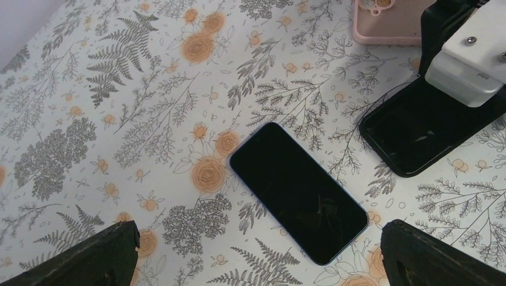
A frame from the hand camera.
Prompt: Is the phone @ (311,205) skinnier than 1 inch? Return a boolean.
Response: false

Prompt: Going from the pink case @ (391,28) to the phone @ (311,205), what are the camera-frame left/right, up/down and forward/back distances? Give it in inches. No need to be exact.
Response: left 4 inches, down 8 inches, back 1 inch

